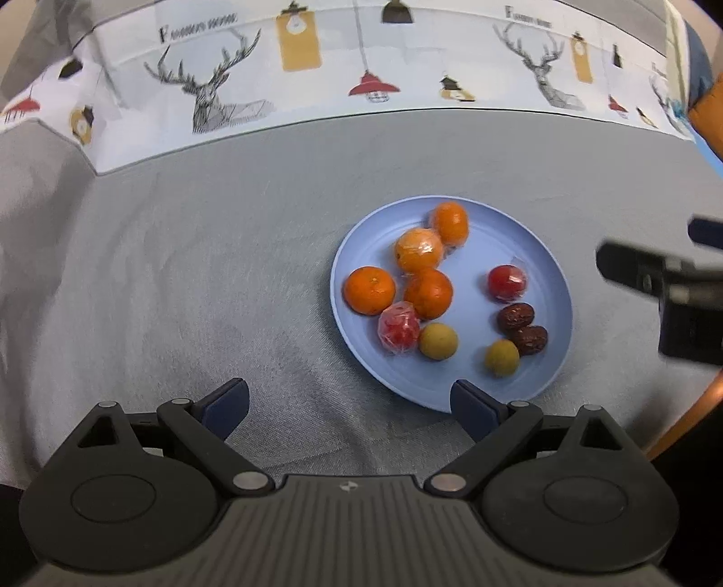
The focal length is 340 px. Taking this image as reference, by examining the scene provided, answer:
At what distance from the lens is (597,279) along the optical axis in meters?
0.28

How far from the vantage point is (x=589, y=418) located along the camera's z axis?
0.07 meters

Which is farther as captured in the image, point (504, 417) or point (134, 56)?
point (134, 56)

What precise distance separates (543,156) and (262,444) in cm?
47.4

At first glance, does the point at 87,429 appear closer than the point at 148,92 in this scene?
Yes

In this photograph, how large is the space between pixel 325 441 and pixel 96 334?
9.05 inches

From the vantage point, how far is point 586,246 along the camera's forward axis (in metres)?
0.30

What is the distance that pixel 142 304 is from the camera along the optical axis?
10.35 inches

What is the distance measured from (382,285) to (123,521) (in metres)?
0.22

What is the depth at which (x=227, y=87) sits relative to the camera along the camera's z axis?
0.41m

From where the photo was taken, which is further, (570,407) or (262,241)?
(262,241)

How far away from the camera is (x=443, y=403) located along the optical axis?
8.35 inches

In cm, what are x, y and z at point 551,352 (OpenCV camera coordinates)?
(15.5, 4.0, 22.8)

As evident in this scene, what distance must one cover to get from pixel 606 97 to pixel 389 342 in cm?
82.0

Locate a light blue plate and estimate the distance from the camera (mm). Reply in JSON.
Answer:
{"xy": [362, 244], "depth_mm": 280}

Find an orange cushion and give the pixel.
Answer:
(707, 113)

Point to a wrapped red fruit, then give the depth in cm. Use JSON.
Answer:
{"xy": [399, 326], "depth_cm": 22.6}

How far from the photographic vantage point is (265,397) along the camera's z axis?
0.22 meters

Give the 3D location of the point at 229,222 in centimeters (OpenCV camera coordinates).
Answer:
(-12.2, -7.9, 31.3)

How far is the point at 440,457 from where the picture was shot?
7.88 inches
